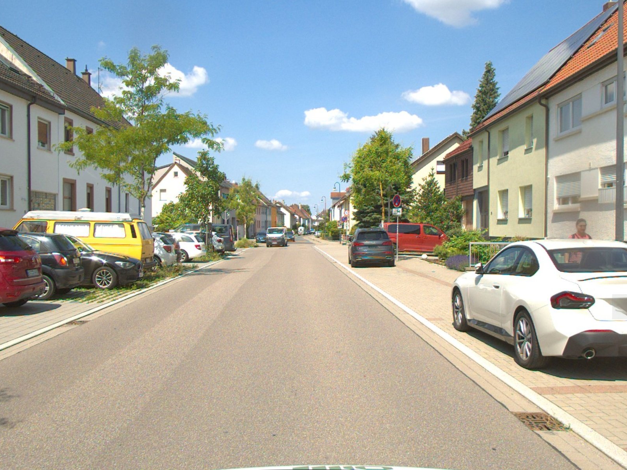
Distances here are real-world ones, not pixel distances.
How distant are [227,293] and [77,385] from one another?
32.0 feet

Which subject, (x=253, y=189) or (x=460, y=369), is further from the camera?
(x=253, y=189)

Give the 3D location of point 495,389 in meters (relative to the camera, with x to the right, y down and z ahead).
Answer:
(1.83, 1.48, 6.39)

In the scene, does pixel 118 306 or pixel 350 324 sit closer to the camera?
pixel 350 324

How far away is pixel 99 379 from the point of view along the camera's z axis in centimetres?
667

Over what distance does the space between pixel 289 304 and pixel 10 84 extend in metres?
18.3

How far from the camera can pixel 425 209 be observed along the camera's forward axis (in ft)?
144

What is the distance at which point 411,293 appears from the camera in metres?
16.0

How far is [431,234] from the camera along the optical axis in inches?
1488

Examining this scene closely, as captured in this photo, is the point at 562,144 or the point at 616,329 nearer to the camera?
the point at 616,329

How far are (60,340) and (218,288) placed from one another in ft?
26.4

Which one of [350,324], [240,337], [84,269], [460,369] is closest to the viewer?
[460,369]

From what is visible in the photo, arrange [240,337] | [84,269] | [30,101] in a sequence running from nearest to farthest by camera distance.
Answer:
1. [240,337]
2. [84,269]
3. [30,101]

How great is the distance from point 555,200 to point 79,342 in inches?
824

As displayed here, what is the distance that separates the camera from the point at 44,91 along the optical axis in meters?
31.4

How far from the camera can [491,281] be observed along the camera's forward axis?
8591 mm

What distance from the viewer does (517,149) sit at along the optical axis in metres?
29.5

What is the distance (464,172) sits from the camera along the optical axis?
130 feet

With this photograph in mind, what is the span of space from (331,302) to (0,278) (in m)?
6.56

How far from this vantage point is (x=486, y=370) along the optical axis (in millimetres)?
7235

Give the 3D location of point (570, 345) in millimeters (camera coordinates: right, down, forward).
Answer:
(2653, 1090, 6553)

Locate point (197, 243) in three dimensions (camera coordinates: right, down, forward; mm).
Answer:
(-5856, 404, 31878)

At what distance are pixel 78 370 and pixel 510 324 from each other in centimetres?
519
